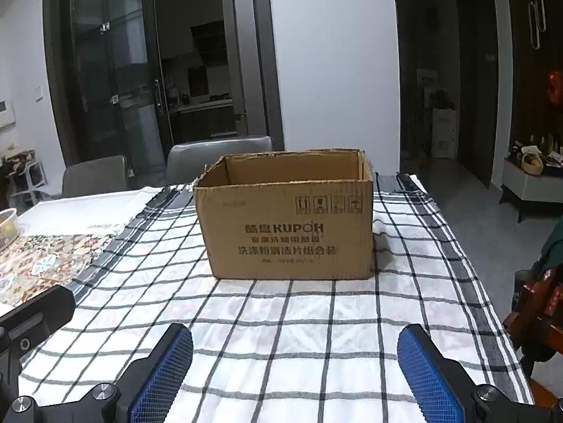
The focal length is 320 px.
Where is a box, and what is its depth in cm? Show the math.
Pixel: (277, 216)
Endpoints: (199, 218), (372, 213)
Span in the image = sqrt((372 - 199)^2 + (218 - 213)^2) = 173 px
Real span: about 23.1 cm
Depth = focal length * real span / span in the image = 320 * 23.1 / 173 = 42.7 cm
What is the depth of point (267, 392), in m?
0.298
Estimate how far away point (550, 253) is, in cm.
41.0
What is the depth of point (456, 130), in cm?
318.3
